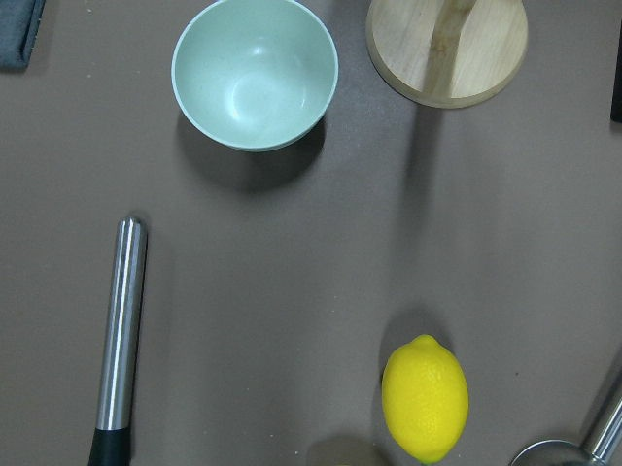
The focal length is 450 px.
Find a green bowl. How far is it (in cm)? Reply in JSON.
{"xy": [256, 67], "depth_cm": 41.1}
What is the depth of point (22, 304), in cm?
39.0
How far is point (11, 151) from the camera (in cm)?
41.0
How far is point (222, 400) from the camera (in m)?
0.377
